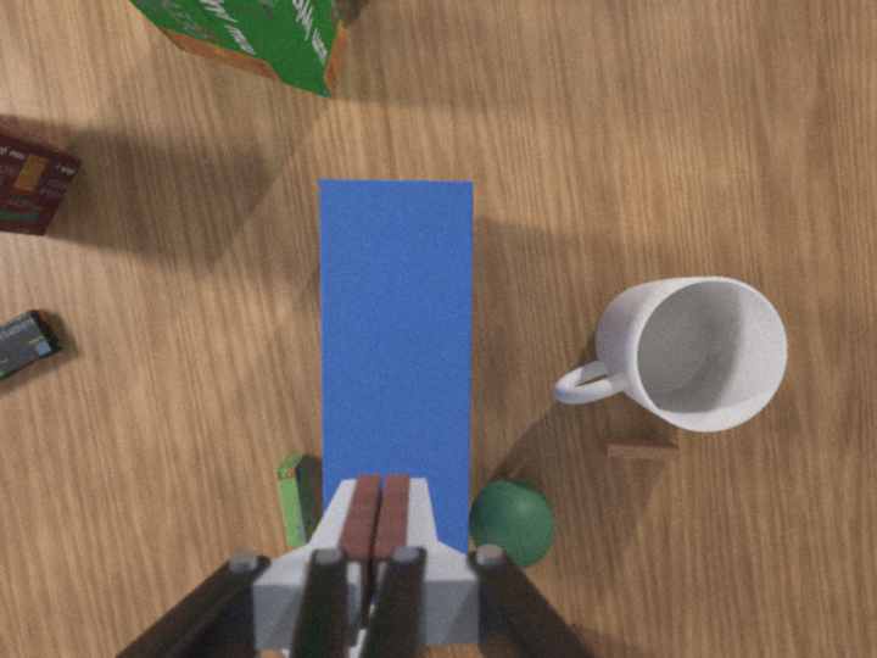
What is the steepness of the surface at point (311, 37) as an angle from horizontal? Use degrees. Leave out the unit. 90
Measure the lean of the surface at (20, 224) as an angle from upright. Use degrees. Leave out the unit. 0
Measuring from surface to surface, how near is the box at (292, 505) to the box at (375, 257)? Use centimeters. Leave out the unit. 2.9
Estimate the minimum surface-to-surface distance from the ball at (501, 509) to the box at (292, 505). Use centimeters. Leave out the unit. 10.5
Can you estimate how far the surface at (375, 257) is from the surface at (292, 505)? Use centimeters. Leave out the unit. 18.8
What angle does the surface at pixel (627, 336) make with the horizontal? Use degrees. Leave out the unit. 90
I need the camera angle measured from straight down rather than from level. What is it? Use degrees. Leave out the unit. 5
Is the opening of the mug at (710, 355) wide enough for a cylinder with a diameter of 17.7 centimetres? no
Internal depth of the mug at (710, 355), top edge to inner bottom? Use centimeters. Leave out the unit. 7.2
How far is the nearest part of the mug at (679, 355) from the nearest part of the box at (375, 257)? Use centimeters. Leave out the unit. 5.9
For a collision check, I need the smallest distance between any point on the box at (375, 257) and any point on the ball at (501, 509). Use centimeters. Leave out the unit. 0.8
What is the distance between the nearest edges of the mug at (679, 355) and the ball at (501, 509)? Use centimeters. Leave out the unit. 6.1
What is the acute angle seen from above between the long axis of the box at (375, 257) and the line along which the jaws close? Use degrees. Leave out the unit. 89
